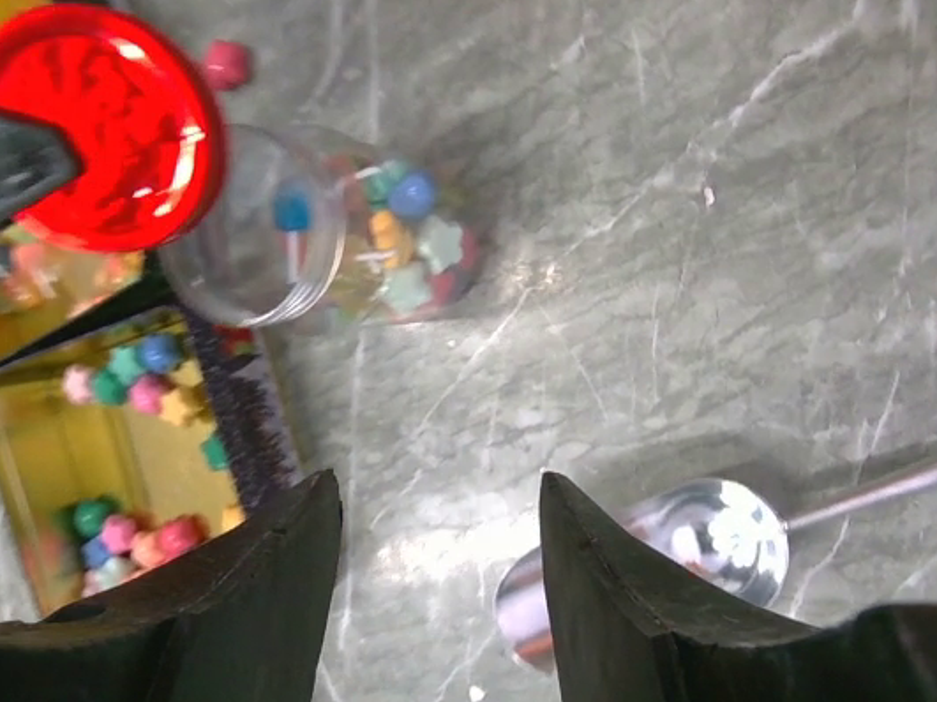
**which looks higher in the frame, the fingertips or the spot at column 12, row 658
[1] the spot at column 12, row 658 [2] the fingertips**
2

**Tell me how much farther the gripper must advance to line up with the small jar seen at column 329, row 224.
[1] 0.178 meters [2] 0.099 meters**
2

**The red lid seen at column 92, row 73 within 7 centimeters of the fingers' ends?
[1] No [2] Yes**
1

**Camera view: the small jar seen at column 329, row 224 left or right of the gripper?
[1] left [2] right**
1

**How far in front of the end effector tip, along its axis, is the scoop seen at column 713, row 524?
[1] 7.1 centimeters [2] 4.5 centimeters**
1

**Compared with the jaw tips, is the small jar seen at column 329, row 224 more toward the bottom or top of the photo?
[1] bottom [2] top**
2

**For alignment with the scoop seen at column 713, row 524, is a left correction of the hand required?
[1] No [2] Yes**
1

